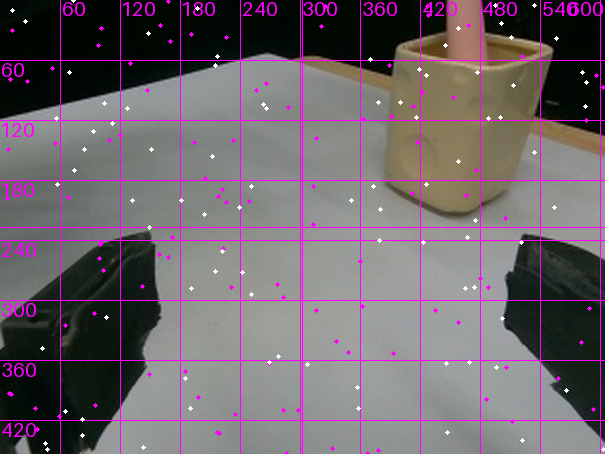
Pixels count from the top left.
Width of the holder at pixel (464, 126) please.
9.8 centimetres

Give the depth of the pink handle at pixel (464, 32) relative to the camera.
28.1 centimetres

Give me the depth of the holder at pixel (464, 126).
26.6 centimetres

